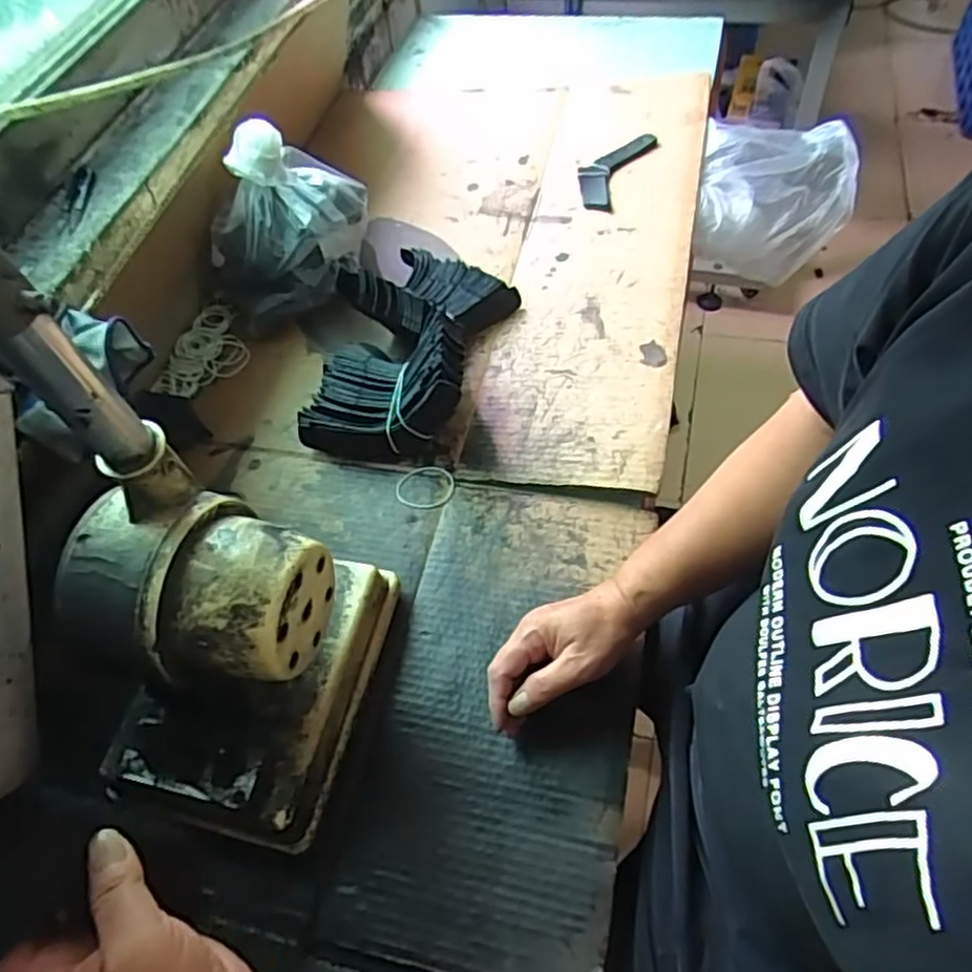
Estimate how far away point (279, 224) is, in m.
0.724
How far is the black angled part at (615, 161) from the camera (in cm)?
88.7
